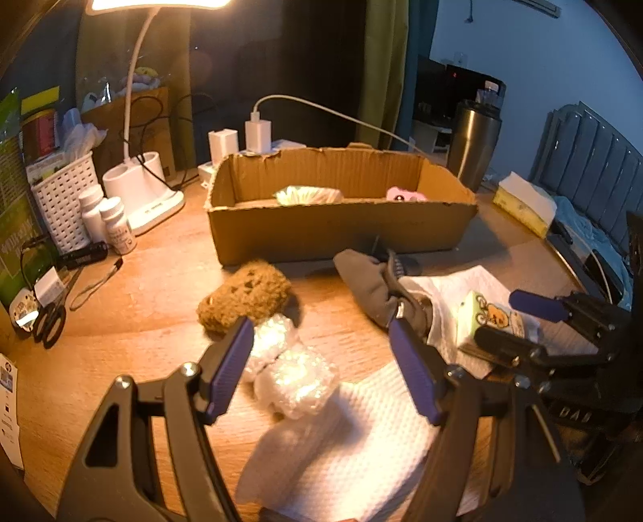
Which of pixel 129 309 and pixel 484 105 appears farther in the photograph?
pixel 484 105

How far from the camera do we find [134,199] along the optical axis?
0.829 feet

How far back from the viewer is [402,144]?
38.46 inches

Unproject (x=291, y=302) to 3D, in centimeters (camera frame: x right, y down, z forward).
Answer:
(-2.3, 3.5, 19.8)

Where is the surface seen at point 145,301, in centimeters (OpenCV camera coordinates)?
(-15.8, 3.8, 18.1)

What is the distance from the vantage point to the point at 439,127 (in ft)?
3.13

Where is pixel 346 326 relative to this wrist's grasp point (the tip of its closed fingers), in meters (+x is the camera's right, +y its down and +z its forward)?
(0.021, 0.017, 0.053)

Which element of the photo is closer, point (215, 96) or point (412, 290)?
point (412, 290)

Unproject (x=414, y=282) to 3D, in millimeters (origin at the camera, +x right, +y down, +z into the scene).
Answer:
(72, 17, 177)

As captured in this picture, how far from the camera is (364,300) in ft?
0.58

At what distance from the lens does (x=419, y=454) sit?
10.6 centimetres

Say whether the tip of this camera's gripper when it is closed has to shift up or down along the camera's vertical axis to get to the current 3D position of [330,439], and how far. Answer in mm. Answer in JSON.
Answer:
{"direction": "down", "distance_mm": 70}

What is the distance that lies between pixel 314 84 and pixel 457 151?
1.953 feet

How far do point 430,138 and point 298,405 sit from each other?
1.24 m

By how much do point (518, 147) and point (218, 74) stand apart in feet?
6.64

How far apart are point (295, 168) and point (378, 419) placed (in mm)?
268

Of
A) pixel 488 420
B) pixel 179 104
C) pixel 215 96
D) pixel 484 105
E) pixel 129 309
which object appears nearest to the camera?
pixel 488 420

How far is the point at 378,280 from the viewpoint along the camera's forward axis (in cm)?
17.9

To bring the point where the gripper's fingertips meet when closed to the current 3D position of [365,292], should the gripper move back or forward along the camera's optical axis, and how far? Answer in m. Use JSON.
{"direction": "forward", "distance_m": 0.046}

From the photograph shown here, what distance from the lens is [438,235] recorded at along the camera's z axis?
23.2 centimetres

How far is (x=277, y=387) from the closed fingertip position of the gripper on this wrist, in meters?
0.04

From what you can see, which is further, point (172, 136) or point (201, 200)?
point (172, 136)

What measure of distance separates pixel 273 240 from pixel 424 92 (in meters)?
1.60

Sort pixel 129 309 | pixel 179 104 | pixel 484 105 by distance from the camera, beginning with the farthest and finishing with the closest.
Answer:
pixel 179 104 > pixel 484 105 > pixel 129 309

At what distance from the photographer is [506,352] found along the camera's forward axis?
4.29 inches

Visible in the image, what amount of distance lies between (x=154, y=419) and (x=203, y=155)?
0.63 metres

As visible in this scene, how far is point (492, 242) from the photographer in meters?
0.28
